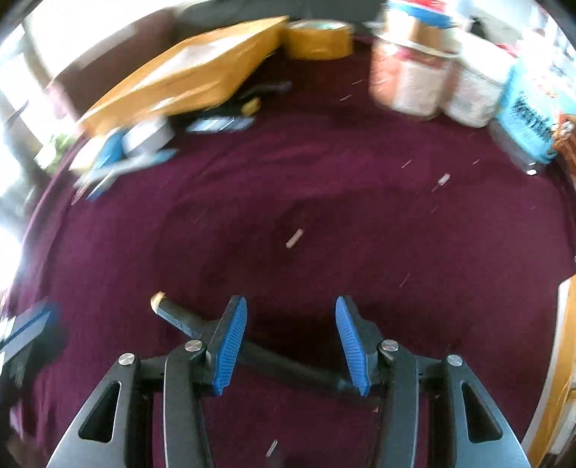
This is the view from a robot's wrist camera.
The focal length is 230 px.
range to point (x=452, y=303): 113 millimetres
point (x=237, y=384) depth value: 107 millimetres
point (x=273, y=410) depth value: 99 millimetres
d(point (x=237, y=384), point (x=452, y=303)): 137 millimetres
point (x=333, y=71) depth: 245 millimetres
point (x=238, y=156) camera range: 181 millimetres
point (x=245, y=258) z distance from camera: 141 millimetres
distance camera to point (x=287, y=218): 151 millimetres
